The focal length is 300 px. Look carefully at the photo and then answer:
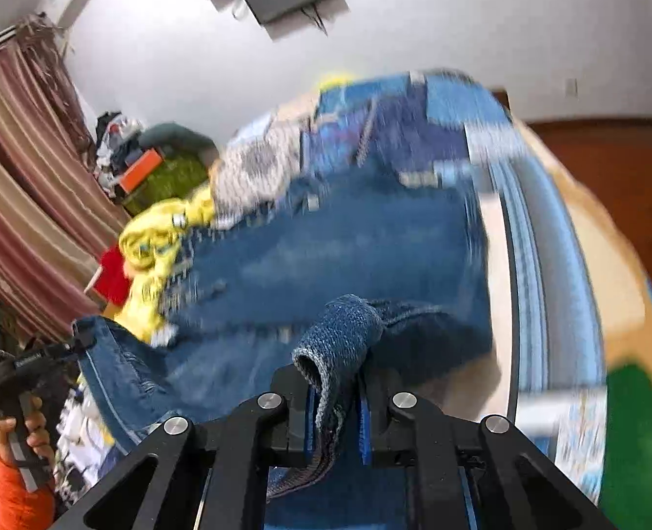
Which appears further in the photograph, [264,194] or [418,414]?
[264,194]

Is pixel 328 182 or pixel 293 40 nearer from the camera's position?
pixel 328 182

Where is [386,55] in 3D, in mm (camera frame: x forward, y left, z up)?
(1171, -287, 1007)

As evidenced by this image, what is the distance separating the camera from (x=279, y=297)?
372 millimetres

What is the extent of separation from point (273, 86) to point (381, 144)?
117.6 cm

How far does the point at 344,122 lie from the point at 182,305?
20.20 inches

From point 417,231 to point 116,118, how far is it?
7.351 feet

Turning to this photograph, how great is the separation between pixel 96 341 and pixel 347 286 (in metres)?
0.307

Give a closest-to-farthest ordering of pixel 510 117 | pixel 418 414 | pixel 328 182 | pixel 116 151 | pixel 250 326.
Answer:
pixel 418 414 < pixel 250 326 < pixel 328 182 < pixel 510 117 < pixel 116 151

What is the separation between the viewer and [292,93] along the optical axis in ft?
4.640

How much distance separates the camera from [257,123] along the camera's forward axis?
2.617 ft

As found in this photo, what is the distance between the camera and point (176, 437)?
0.198 ft

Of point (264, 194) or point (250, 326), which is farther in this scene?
point (264, 194)

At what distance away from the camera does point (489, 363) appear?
0.729 feet

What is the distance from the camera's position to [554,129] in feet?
3.856

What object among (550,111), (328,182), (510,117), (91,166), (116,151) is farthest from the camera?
(91,166)

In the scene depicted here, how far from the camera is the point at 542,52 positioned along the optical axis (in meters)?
0.900

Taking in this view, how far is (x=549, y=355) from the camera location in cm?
19.3

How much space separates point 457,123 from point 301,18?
3.586 feet

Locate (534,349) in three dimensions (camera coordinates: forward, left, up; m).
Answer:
(0.205, -0.178, -0.072)

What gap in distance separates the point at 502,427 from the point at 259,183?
71.5cm

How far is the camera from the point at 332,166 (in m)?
0.579

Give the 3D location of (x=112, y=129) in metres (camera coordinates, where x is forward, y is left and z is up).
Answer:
(1.394, 1.333, 0.853)
